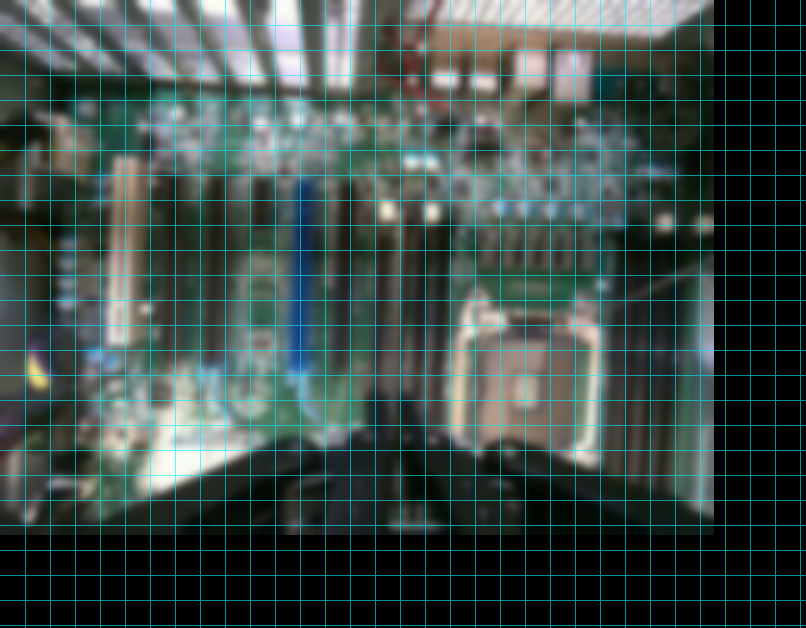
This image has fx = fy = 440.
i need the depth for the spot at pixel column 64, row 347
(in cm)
19.4
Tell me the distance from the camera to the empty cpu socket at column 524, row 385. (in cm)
22.2
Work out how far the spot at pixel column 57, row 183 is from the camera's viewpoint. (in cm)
20.6
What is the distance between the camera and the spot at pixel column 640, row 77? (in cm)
21.4
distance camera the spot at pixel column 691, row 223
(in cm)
21.7
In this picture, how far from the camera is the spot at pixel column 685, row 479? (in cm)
22.8
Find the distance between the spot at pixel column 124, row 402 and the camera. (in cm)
21.3
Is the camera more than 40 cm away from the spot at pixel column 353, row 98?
No
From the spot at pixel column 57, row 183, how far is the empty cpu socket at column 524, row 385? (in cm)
24.9
